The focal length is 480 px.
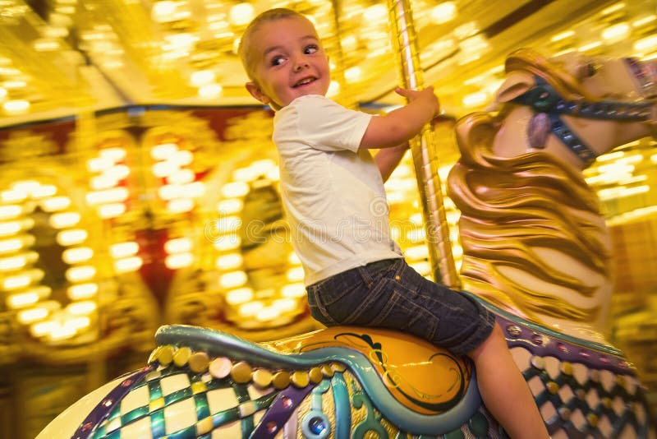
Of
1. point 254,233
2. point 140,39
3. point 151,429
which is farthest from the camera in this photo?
point 254,233

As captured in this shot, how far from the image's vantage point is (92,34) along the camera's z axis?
2.18m

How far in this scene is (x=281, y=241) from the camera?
9.03 ft

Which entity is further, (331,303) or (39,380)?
(39,380)

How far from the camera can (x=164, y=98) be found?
103 inches

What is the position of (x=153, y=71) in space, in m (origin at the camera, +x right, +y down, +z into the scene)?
(-0.89, -0.75, 2.44)

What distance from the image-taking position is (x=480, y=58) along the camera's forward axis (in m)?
2.47

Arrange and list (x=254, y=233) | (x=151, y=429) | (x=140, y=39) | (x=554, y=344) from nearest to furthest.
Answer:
1. (x=151, y=429)
2. (x=554, y=344)
3. (x=140, y=39)
4. (x=254, y=233)

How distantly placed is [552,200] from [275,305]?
1.91 metres

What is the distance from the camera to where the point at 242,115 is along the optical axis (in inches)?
109

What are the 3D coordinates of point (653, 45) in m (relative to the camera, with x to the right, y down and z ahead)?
(1.21, -0.65, 1.79)

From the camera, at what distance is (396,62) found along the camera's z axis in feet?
4.40

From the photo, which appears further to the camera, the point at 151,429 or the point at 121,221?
the point at 121,221

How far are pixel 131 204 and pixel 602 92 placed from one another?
2.17 metres

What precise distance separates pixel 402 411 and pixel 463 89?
7.00ft

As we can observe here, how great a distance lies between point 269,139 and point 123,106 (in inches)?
31.4

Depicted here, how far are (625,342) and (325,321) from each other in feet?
5.09

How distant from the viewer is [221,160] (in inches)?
106

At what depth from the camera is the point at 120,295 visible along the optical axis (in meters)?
2.43

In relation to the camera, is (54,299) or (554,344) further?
(54,299)

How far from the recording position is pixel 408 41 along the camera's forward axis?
1.31m

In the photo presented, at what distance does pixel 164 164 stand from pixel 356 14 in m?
1.25

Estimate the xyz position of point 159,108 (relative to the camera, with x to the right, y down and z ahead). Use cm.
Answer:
(-92, -61, 262)
